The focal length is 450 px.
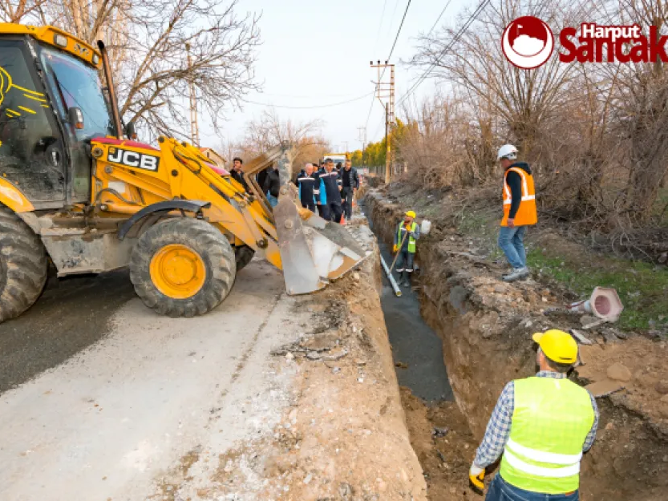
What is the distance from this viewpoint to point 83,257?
15.1 feet

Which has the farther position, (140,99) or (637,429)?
(140,99)

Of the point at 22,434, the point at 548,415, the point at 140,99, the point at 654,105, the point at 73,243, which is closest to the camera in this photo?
the point at 548,415

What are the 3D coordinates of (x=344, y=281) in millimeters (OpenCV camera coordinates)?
(143, 440, 6329)

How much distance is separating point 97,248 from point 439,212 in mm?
9286

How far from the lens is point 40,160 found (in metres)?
4.56

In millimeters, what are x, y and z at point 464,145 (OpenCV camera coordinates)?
(3905, -3146, 13546)

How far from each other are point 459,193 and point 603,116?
533 cm

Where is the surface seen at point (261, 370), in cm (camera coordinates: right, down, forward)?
(-61, 102, 379)

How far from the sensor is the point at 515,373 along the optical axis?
15.2ft

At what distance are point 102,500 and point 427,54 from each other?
39.5 ft

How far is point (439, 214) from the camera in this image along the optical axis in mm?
11840

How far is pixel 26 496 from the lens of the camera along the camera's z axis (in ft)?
7.81

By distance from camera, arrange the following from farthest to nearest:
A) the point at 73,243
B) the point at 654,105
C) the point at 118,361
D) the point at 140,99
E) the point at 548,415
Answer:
the point at 140,99 > the point at 654,105 > the point at 73,243 > the point at 118,361 > the point at 548,415

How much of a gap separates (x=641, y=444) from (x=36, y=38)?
20.9ft

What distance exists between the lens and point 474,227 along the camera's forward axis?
9.66m

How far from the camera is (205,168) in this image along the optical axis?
5.00 meters

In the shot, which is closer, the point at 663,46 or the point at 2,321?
the point at 2,321

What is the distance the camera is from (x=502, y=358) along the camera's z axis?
16.1ft

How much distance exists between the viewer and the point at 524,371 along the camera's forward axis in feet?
14.8

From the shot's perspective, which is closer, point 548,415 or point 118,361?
point 548,415

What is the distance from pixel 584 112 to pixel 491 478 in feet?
22.3

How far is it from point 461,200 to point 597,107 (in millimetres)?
4416
